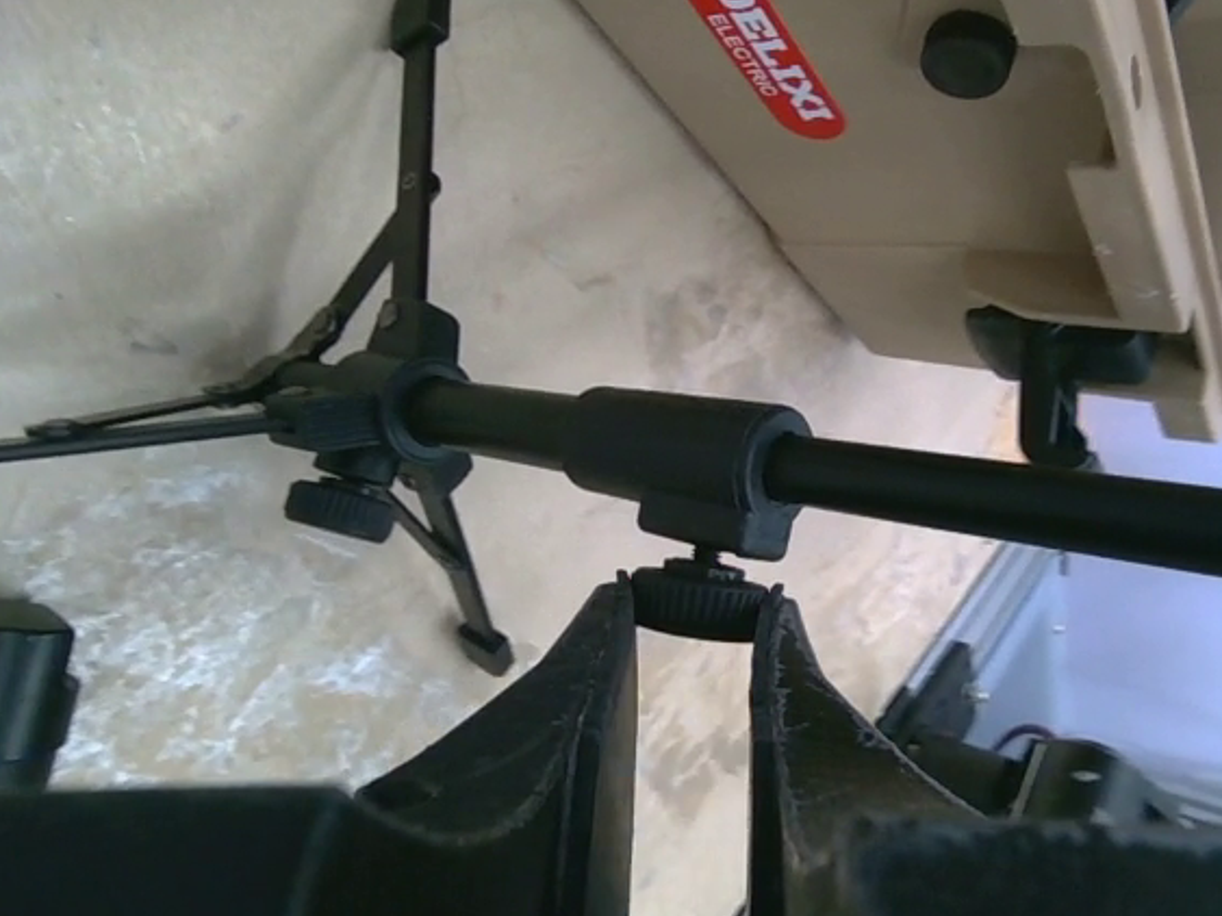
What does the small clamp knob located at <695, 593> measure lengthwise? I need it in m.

0.019 meters

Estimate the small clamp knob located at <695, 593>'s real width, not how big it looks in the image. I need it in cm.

1.1 centimeters

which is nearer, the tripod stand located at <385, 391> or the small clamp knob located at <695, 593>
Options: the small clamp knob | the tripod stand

the small clamp knob

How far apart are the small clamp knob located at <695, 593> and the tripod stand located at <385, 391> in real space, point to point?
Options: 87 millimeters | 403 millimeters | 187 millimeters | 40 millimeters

87 millimeters

